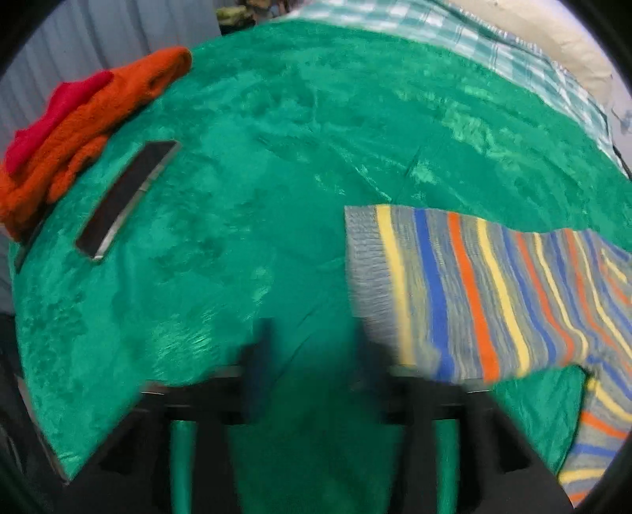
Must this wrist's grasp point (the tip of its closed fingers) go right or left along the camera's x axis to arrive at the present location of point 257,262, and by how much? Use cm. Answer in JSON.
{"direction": "left", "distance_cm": 3.1}

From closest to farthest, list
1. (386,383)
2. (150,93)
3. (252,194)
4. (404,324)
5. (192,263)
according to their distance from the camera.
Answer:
(386,383) < (404,324) < (192,263) < (252,194) < (150,93)

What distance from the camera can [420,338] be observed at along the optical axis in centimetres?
11.1

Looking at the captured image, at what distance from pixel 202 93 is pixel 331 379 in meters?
0.398

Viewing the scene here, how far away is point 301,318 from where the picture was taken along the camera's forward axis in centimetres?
12.3

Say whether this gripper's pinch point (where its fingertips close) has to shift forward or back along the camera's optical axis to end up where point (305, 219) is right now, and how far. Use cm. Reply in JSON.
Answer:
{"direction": "forward", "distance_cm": 2.1}

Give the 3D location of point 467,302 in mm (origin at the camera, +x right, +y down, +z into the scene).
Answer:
(89, 23, 117)

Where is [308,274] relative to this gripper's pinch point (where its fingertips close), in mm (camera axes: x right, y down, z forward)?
(-2, -28, 4)

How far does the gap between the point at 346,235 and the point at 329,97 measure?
0.191 metres

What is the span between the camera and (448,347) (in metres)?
0.107

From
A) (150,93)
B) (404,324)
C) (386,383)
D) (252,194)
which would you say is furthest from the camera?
(150,93)

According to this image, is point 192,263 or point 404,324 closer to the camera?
point 404,324

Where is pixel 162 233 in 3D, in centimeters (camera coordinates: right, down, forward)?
(-11.4, -2.2, 15.9)

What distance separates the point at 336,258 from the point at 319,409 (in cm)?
8.2

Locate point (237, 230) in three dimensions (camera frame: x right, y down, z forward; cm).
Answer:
(-4.8, -2.1, 15.1)

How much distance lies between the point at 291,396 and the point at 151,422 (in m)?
0.069

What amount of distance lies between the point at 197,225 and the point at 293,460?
157 millimetres

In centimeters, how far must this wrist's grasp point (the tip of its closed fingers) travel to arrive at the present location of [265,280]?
3.6

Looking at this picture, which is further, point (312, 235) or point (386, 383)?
point (312, 235)

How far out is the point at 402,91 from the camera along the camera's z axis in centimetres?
24.3

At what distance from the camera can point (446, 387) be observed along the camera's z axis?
0.068 m

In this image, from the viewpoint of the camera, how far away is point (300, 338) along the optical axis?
11.8cm

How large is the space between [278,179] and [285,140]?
50 mm

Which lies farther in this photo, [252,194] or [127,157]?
[127,157]

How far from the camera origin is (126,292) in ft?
0.453

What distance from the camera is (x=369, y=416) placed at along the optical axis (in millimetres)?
98

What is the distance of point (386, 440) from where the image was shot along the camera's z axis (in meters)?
0.091
